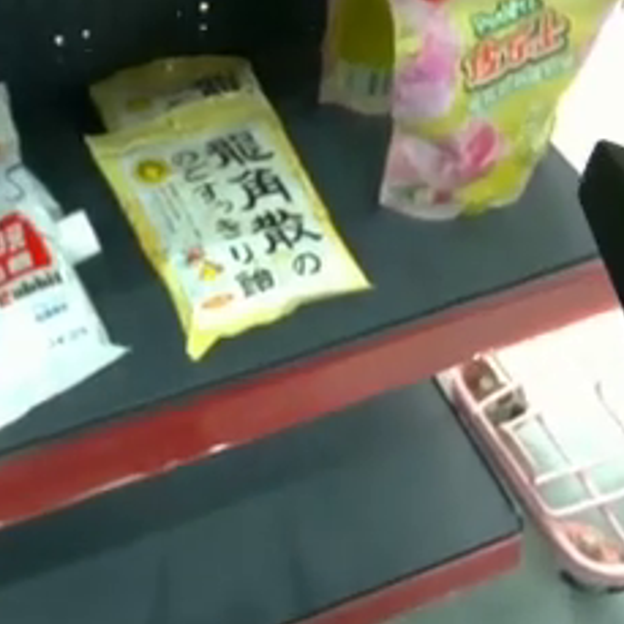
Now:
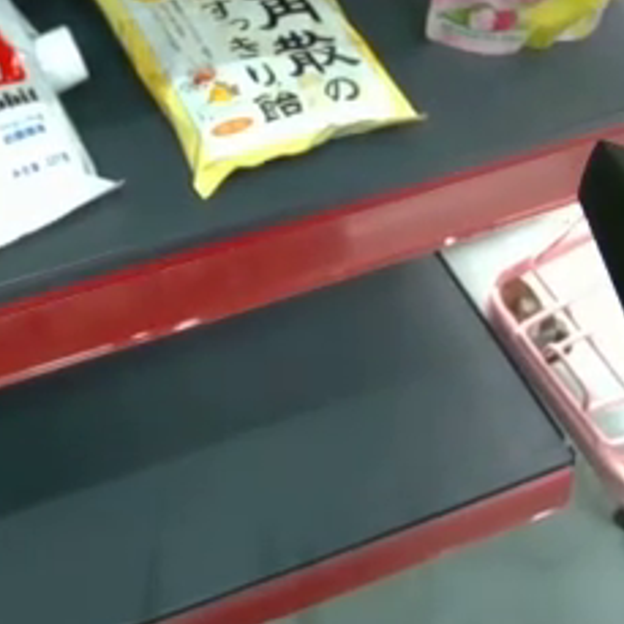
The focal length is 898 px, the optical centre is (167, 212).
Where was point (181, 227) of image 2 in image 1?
[176, 384]
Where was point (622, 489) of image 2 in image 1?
[563, 555]
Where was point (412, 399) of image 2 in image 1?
[381, 473]
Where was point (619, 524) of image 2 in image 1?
[564, 582]
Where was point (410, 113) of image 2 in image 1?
[363, 283]
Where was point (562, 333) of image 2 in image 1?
[517, 408]
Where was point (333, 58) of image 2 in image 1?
[301, 234]
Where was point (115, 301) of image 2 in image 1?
[124, 447]
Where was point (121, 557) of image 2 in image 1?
[125, 618]
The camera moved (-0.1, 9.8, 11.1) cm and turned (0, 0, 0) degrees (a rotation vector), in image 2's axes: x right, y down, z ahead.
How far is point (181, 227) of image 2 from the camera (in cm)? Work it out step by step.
Match in image 1: (176, 384)
Lens distortion: small
With the camera's turn undone = (176, 384) rotated by (0, 0, 0) degrees = (176, 384)
Parallax in y = 384 - 227 = 157 px
Pixels from centre = 384 - 212 = 172 px
Depth = (focal length · move down - pixels from centre · move ahead) / parallax = (898 · 9.8 - 172 · 11.1) / 157 = (8800.4 - 1909.2) / 157 = 6891.2 / 157 = 43.9 cm
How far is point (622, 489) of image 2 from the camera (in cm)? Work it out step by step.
Match in image 1: (563, 555)
Lens distortion: small
With the camera's turn undone = (563, 555) rotated by (0, 0, 0) degrees = (563, 555)
Parallax in y = 555 - 489 = 66 px
Pixels from centre = 555 - 212 = 343 px
Depth = (focal length · move down - pixels from centre · move ahead) / parallax = (898 · 9.8 - 343 · 11.1) / 66 = (8800.4 - 3807.3) / 66 = 4993.1 / 66 = 75.7 cm
